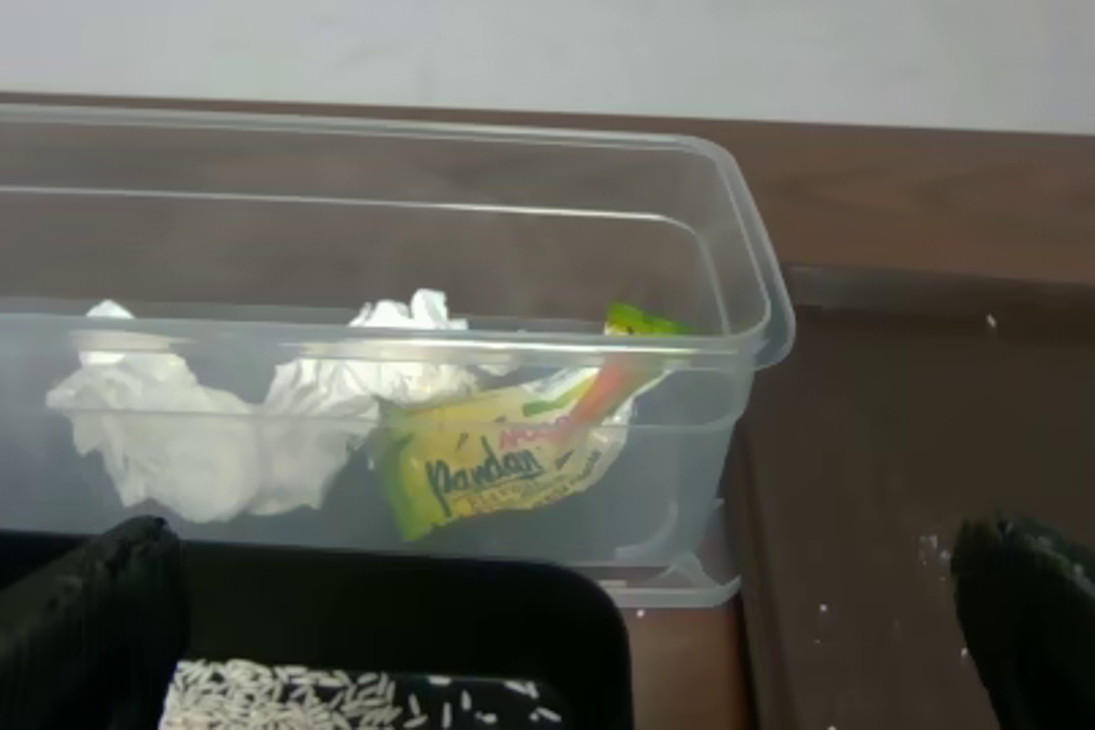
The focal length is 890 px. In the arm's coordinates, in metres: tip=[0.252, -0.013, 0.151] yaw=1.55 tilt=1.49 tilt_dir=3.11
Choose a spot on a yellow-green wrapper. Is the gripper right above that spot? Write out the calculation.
Yellow-green wrapper: at (494, 448)
Going straight down, the gripper lands: below the image
Gap right in the image ≈ -0.012 m
Gap up in the image ≈ 0.121 m
Image right, in the arm's axes = (cos(yaw), sin(yaw)) = (cos(1.55), sin(1.55)) = (0.021, 1.000)
Image up, in the arm's axes = (-sin(yaw), cos(yaw)) = (-1.000, 0.021)
Move = gap right × image right + gap up × image up = -0.012 × (0.021, 1.000) + 0.121 × (-1.000, 0.021) = (-0.121, -0.009) m
Target = tip + move = (0.252, -0.013) + (-0.121, -0.009) = (0.131, -0.022) m
Distance to move = √((-0.121)² + (-0.009)²) = 0.121 m
Lined up (within 0.02 m)? 0.121 ≥ 0.02, so no
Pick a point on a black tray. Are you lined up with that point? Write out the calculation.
Black tray: at (371, 589)
Going straight down, the gripper lands: below the image
Gap right in the image ≈ -0.043 m
Gap up in the image ≈ 0.097 m
Image right, in the arm's axes = (cos(yaw), sin(yaw)) = (cos(1.55), sin(1.55)) = (0.021, 1.000)
Image up, in the arm's axes = (-sin(yaw), cos(yaw)) = (-1.000, 0.021)
Move = gap right × image right + gap up × image up = -0.043 × (0.021, 1.000) + 0.097 × (-1.000, 0.021) = (-0.098, -0.041) m
Target = tip + move = (0.252, -0.013) + (-0.098, -0.041) = (0.154, -0.054) m
Distance to move = √((-0.098)² + (-0.041)²) = 0.106 m
Lined up (within 0.02 m)? 0.106 ≥ 0.02, so no
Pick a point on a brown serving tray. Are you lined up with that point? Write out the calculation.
Brown serving tray: at (998, 434)
Going straight down, the gripper lands: below the image
Gap right in the image ≈ 0.189 m
Gap up in the image ≈ 0.203 m
Image right, in the arm's axes = (cos(yaw), sin(yaw)) = (cos(1.55), sin(1.55)) = (0.021, 1.000)
Image up, in the arm's axes = (-sin(yaw), cos(yaw)) = (-1.000, 0.021)
Move = gap right × image right + gap up × image up = 0.189 × (0.021, 1.000) + 0.203 × (-1.000, 0.021) = (-0.199, 0.193) m
Target = tip + move = (0.252, -0.013) + (-0.199, 0.193) = (0.053, 0.180) m
Distance to move = √((-0.199)² + 0.193²) = 0.277 m
Lined up (within 0.02 m)? 0.277 ≥ 0.02, so no
